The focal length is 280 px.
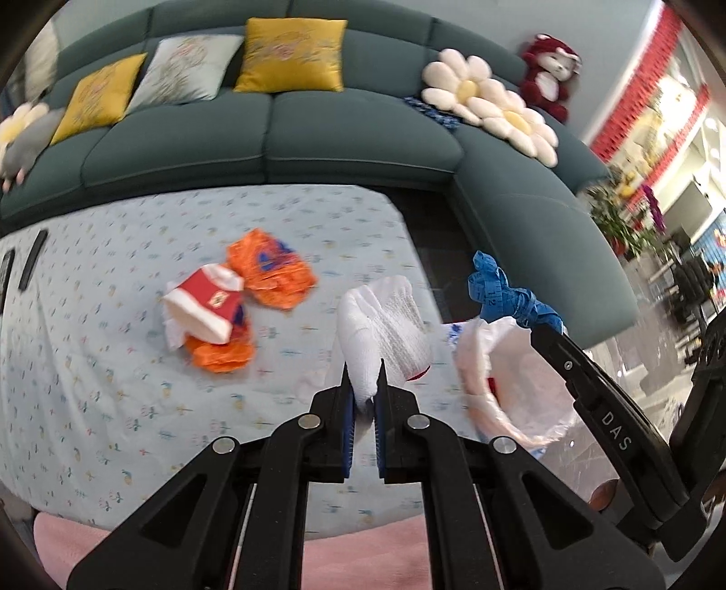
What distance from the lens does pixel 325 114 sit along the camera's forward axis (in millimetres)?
788

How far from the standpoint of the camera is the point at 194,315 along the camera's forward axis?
26.4cm

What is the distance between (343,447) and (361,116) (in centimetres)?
99.5

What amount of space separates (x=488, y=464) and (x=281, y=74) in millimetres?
1217

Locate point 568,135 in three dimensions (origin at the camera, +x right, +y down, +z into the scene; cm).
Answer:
(118.8, -92.9, 109.4)

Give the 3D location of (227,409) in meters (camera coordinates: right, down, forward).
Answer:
(-0.156, 0.130, 0.274)

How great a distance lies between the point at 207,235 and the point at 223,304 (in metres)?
0.164

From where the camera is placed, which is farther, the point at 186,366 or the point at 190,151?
the point at 190,151

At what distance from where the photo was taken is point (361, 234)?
0.462 metres

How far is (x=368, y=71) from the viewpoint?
976 millimetres

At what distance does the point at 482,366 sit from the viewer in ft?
1.128

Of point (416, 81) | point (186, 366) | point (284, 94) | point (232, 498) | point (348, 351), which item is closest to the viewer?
point (232, 498)

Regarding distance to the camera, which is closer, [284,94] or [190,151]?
[190,151]

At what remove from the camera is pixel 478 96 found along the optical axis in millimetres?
1086

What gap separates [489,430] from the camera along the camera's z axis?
1.057 ft

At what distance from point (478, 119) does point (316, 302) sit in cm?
124.9

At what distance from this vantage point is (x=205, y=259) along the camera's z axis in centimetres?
36.8

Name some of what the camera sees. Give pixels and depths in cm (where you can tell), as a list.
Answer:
- table [113, 386]
- red-and-white carton [204, 309]: 27.8 cm
- teal sofa [317, 135]: 75.4 cm
